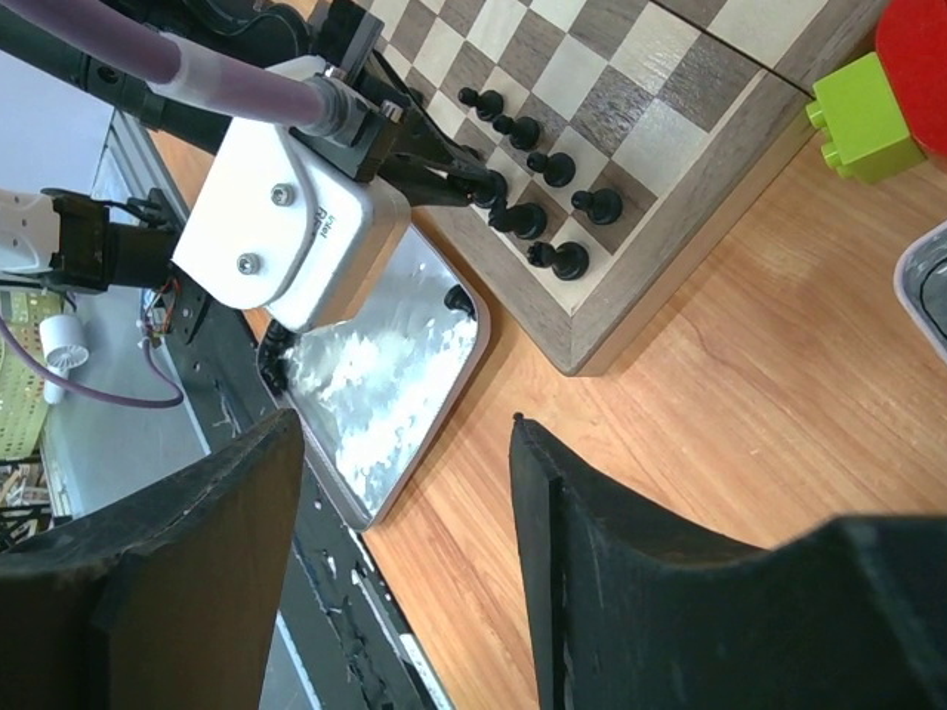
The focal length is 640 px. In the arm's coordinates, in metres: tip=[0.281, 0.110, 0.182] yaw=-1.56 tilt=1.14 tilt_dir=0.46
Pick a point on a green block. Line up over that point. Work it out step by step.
Green block: pixel (872, 151)
Going straight down, the gripper lands at: (691, 416)
Offset right in the picture ≈ 0.076 m
Offset up in the picture ≈ 0.086 m
Picture right, in the arm's axes = (cos(yaw), sin(yaw)) = (cos(-1.56), sin(-1.56)) = (0.011, -1.000)
Picture up, in the arm's axes = (-sin(yaw), cos(yaw)) = (1.000, 0.011)
Move = offset right · picture right + offset up · picture up = 0.076 · (0.011, -1.000) + 0.086 · (1.000, 0.011) = (0.087, -0.075) m
Goal = tip + move = (0.281, 0.110) + (0.087, -0.075) = (0.368, 0.035) m
Distance to move = √(0.087² + (-0.075)²) = 0.115 m
Lined up already (within 0.02 m)? 0.115 ≥ 0.02, so no
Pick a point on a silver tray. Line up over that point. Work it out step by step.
Silver tray: pixel (381, 369)
Going straight down, the gripper lands at: (691, 416)
Offset right in the picture ≈ -0.200 m
Offset up in the picture ≈ 0.029 m
Picture right, in the arm's axes = (cos(yaw), sin(yaw)) = (cos(-1.56), sin(-1.56)) = (0.011, -1.000)
Picture up, in the arm's axes = (-sin(yaw), cos(yaw)) = (1.000, 0.011)
Move = offset right · picture right + offset up · picture up = -0.200 · (0.011, -1.000) + 0.029 · (1.000, 0.011) = (0.027, 0.200) m
Goal = tip + move = (0.281, 0.110) + (0.027, 0.200) = (0.308, 0.310) m
Distance to move = √(0.027² + 0.200²) = 0.202 m
Lined up already (within 0.02 m)? 0.202 ≥ 0.02, so no
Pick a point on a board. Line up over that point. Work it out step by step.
Board: pixel (672, 114)
Going straight down, the gripper lands at: (691, 416)
Offset right in the picture ≈ 0.008 m, after correcting for the viewing angle (in raw pixels, the point is left of the landing spot)
Offset up in the picture ≈ 0.122 m
Picture right, in the arm's axes = (cos(yaw), sin(yaw)) = (cos(-1.56), sin(-1.56)) = (0.011, -1.000)
Picture up, in the arm's axes = (-sin(yaw), cos(yaw)) = (1.000, 0.011)
Move = offset right · picture right + offset up · picture up = 0.008 · (0.011, -1.000) + 0.122 · (1.000, 0.011) = (0.122, -0.007) m
Goal = tip + move = (0.281, 0.110) + (0.122, -0.007) = (0.403, 0.103) m
Distance to move = √(0.122² + (-0.007)²) = 0.122 m
Lined up already (within 0.02 m)? 0.122 ≥ 0.02, so no
